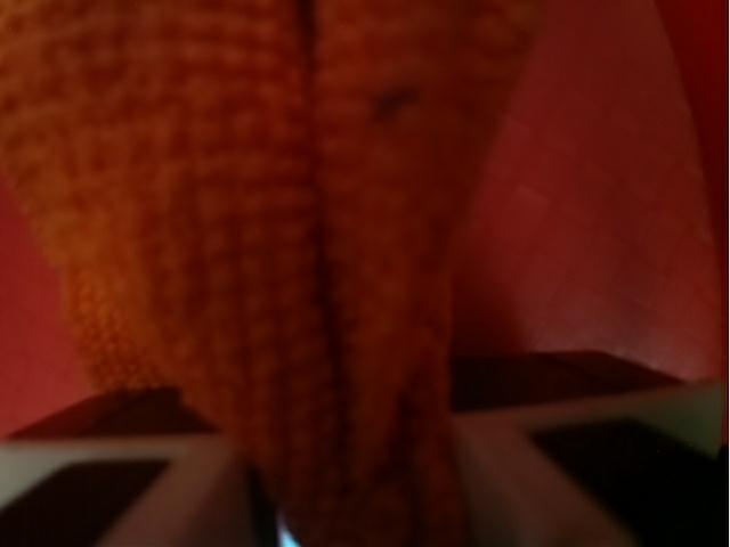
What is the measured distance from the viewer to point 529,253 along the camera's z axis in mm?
61

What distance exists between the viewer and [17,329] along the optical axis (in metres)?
0.065

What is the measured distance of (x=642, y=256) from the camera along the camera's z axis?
0.061m

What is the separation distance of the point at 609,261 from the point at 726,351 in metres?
0.033

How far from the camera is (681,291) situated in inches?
2.45

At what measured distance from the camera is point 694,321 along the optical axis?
0.063 meters

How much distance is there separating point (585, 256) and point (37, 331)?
0.098 meters

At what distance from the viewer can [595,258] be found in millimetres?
61

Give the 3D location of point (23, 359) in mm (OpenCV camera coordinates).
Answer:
(-61, 15, 66)

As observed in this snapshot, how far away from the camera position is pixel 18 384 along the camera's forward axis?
67mm

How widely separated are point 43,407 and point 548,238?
0.097 metres

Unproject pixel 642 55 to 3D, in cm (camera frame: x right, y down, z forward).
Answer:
(4.7, -3.6, 5.4)

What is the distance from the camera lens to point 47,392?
67 millimetres

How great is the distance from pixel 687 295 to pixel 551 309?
2.6cm
